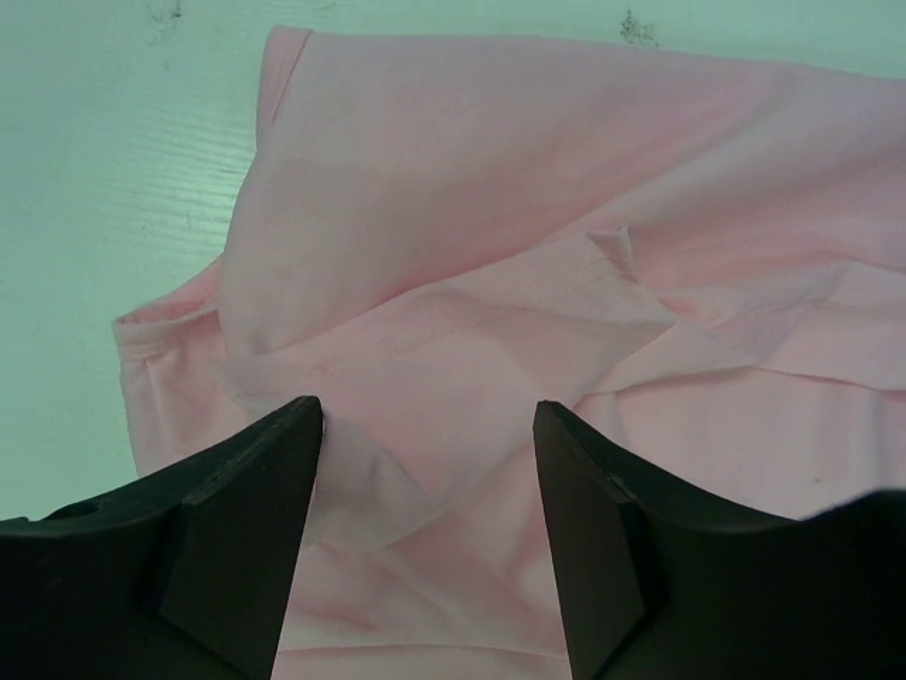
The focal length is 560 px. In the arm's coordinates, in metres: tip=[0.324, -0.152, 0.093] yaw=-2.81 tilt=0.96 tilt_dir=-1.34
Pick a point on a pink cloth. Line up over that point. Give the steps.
Pink cloth: at (486, 227)
Where the gripper would land: (412, 405)
Gap right in the image ≈ 0.028 m
Gap up in the image ≈ 0.067 m
Image right, in the arm's axes = (cos(yaw), sin(yaw)) = (cos(-2.81), sin(-2.81)) = (-0.946, -0.326)
Image up, in the arm's axes = (-sin(yaw), cos(yaw)) = (0.326, -0.946)
Move = gap right * image right + gap up * image up = 0.028 * (-0.946, -0.326) + 0.067 * (0.326, -0.946) = (-0.005, -0.073) m
Goal = tip + move = (0.324, -0.152) + (-0.005, -0.073) = (0.319, -0.225) m
Length of the move = sqrt((-0.005)^2 + (-0.073)^2) = 0.073 m
Already lined up (within 0.02 m)? 0.073 >= 0.02, so no
